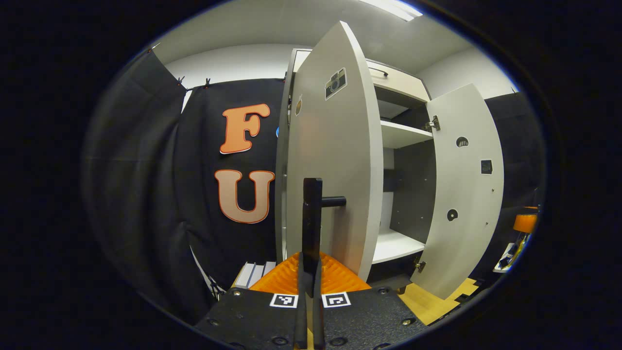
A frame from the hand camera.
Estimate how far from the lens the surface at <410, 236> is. 20.3 inches.
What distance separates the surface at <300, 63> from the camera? 13.5 inches.
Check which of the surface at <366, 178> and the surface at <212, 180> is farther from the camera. The surface at <212, 180>.
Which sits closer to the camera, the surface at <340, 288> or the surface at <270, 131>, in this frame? The surface at <340, 288>.
